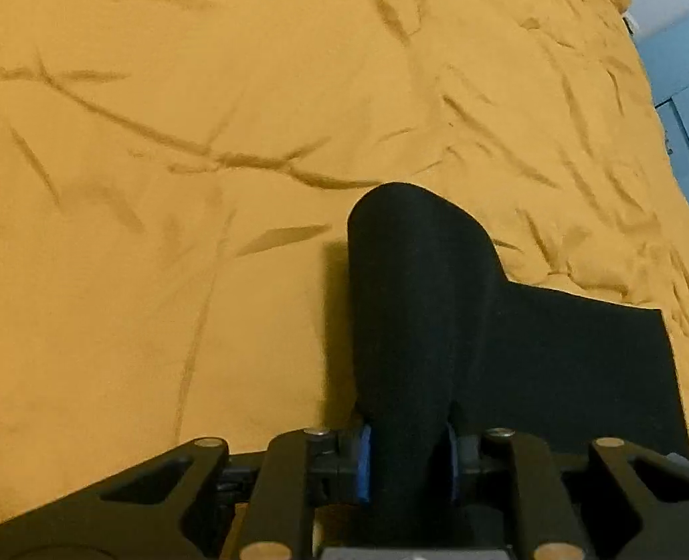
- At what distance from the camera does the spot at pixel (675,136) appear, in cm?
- 155.4 cm
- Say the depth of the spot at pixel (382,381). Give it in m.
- 0.136 m
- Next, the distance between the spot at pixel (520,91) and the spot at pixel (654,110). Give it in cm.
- 63.4 cm
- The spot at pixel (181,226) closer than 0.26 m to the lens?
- Yes
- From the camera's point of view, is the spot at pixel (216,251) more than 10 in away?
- No
